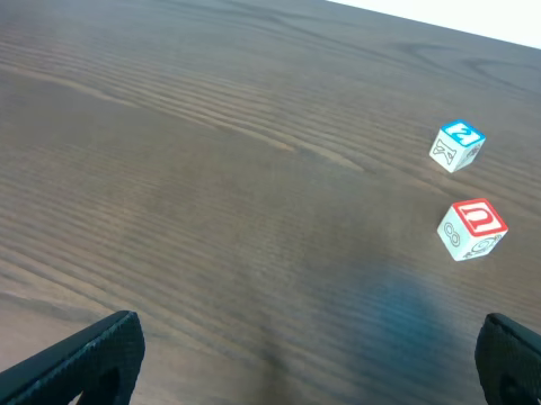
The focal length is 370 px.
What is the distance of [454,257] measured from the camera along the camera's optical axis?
250 millimetres

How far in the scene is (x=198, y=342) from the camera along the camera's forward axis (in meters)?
0.214

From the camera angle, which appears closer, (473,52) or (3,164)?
(3,164)

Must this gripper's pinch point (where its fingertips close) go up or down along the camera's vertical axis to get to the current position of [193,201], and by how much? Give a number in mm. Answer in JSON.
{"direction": "up", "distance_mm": 34}

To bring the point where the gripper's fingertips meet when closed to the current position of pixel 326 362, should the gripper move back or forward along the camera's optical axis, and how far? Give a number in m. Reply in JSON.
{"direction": "forward", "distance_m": 0.111}

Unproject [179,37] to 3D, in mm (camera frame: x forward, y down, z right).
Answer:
(451, -199, -108)

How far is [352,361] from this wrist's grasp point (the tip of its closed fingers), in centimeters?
13.2

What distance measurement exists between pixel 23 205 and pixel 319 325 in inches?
8.92

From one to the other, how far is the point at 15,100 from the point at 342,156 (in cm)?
30.5

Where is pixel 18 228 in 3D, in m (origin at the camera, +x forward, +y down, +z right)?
(0.266, 0.018, -0.171)

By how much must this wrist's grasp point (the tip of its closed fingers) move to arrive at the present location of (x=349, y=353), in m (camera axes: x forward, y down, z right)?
(0.115, 0.055, 0.038)

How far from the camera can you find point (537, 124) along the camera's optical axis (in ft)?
1.187

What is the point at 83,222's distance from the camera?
27.0 cm

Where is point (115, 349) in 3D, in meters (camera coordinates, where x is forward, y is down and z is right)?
(0.087, 0.034, -0.035)

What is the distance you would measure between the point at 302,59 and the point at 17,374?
0.422 metres

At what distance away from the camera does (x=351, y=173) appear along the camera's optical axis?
0.306 m

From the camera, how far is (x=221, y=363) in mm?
207

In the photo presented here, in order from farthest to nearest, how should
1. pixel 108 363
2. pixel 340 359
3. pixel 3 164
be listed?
pixel 3 164 > pixel 340 359 > pixel 108 363

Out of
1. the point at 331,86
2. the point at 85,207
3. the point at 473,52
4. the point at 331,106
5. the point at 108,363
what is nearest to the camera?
the point at 108,363

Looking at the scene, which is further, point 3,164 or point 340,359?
point 3,164

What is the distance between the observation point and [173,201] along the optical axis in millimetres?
282

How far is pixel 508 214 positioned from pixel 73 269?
12.71 inches

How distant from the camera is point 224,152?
319mm

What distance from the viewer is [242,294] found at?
0.234m

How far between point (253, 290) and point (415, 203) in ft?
0.488

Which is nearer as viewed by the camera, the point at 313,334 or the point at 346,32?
the point at 313,334

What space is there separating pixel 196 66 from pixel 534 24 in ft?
1.532
